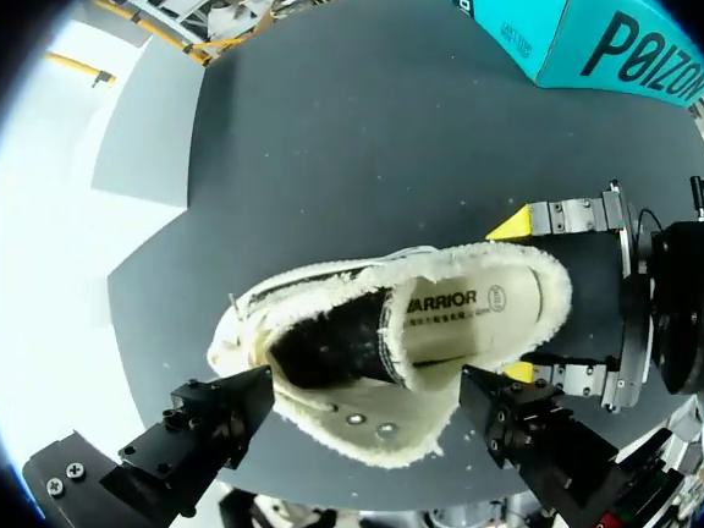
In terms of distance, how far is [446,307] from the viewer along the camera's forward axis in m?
0.16

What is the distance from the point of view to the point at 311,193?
218 mm

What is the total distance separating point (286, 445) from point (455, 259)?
0.25m

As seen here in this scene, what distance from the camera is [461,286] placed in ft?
0.51

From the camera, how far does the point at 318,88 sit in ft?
0.73

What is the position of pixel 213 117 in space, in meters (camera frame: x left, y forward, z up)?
(0.188, 0.271, 0.199)

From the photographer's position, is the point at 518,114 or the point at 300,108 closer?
the point at 518,114

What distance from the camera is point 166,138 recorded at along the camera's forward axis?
237mm

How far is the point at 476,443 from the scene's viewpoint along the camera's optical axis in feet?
0.53

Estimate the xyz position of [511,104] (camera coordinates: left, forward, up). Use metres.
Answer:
(-0.138, 0.165, 0.146)

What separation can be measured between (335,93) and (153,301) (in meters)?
0.36

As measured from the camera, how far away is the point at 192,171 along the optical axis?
0.27 m

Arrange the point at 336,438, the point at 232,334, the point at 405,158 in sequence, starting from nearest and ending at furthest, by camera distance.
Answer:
the point at 336,438
the point at 232,334
the point at 405,158

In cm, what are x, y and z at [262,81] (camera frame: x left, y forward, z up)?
(11.5, 25.0, 23.0)

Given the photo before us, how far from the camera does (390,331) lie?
112mm

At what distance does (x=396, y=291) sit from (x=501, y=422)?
74mm

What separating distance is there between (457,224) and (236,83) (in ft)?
1.10

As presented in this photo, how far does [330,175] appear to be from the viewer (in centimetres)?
21.3

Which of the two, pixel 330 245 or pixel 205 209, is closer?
pixel 330 245

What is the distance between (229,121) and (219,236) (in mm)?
149

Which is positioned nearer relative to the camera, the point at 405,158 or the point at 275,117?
the point at 405,158

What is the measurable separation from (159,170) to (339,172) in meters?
0.22

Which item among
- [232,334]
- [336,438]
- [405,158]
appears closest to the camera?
[336,438]
